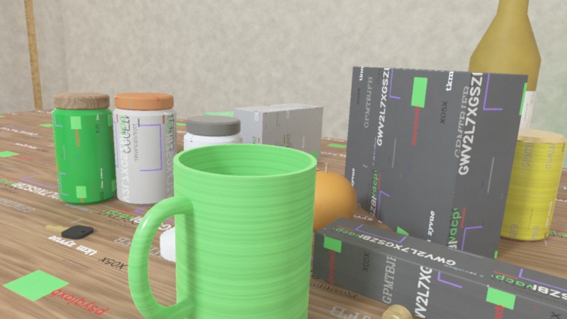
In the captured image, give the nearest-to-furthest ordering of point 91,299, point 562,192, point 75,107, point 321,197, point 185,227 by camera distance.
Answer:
point 185,227, point 91,299, point 321,197, point 75,107, point 562,192

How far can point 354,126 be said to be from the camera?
20.32 inches

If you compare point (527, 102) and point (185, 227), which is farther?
point (527, 102)

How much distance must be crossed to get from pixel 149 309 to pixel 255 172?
0.122 metres

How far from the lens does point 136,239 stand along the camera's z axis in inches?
8.26

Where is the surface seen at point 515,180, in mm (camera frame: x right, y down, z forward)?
(233, 21, 412)

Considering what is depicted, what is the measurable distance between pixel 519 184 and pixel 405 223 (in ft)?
0.389

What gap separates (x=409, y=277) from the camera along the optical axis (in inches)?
11.42

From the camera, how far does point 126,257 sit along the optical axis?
35.9cm

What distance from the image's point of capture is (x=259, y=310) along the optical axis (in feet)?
0.778

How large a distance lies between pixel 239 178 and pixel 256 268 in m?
0.053

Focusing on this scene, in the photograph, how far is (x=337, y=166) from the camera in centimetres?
70.3

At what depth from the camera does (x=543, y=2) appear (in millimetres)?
2376

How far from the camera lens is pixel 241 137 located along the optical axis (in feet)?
1.490

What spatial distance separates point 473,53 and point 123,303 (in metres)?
0.464

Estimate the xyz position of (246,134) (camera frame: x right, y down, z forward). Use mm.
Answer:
(-58, -39, 638)

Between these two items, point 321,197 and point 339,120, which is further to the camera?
point 339,120

